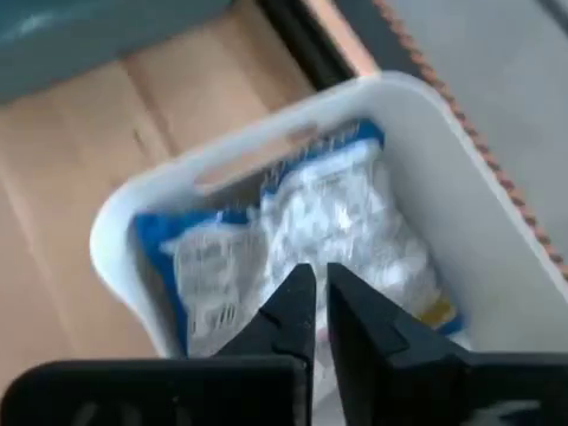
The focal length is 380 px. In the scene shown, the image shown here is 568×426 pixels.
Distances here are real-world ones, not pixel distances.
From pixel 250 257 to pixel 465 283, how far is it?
10.2cm

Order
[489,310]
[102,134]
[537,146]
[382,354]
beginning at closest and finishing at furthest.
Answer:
1. [382,354]
2. [489,310]
3. [102,134]
4. [537,146]

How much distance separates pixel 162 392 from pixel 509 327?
6.51 inches

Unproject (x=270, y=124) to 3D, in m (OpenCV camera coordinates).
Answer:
(-0.005, -0.032, 0.141)

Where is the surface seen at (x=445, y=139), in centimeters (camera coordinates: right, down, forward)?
(6.2, -2.8, 14.6)

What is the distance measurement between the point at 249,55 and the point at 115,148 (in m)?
0.099

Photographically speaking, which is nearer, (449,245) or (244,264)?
(244,264)

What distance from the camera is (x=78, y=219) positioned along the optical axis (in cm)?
20.7

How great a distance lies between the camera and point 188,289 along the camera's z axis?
0.142 m

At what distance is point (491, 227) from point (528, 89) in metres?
1.400

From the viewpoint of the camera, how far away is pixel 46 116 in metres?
0.221

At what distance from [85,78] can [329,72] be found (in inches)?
5.72

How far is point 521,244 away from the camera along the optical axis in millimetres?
137

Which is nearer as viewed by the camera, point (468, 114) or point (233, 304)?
point (233, 304)

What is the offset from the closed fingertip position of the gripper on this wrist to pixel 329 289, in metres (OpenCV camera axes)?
(-0.001, 0.000, -0.018)

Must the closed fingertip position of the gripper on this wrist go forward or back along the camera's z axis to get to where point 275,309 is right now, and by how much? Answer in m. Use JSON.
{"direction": "back", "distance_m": 0.034}

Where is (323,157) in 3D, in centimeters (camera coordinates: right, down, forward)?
(1.6, -2.2, 15.4)

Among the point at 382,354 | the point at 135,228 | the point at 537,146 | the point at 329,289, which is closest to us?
the point at 382,354

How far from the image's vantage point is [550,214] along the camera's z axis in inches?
45.07

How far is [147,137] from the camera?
8.72 inches

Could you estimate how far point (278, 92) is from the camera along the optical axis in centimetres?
23.4

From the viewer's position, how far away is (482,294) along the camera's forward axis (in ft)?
0.546

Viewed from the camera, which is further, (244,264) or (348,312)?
(244,264)

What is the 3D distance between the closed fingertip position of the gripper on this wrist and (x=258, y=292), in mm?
39

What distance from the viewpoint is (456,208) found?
15.8 cm

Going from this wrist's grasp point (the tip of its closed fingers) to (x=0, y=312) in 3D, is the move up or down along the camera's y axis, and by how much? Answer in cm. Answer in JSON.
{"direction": "down", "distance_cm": 3.2}

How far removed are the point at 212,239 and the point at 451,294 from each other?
0.119 metres
